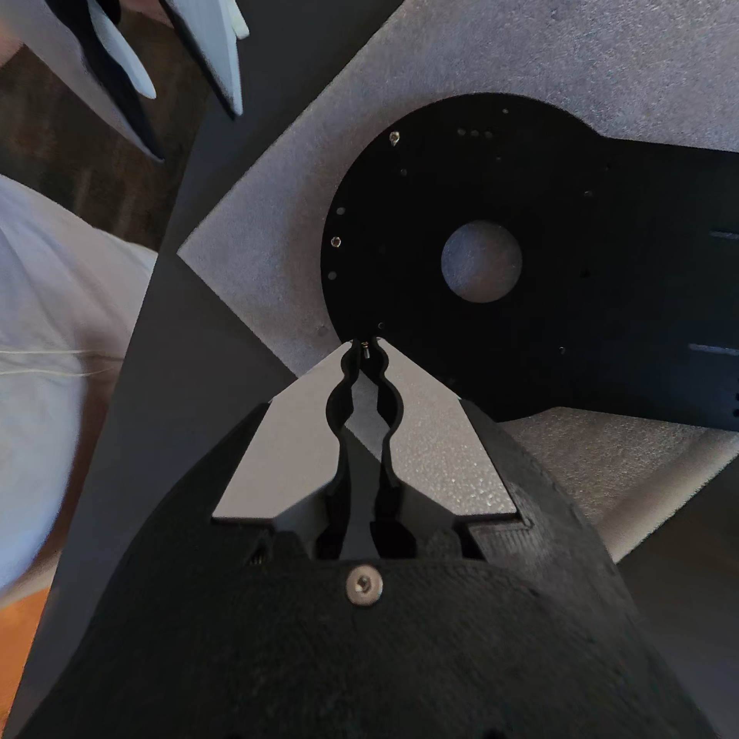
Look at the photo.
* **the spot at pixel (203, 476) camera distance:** 7.3 cm.
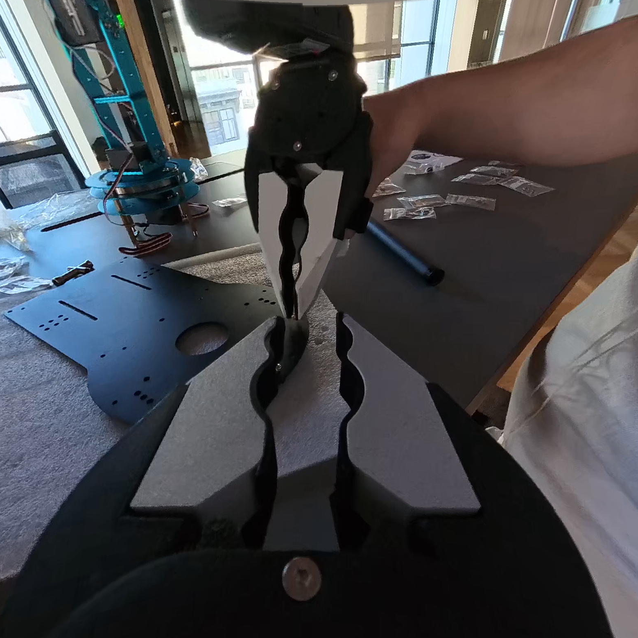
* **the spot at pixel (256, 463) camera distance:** 6.9 cm.
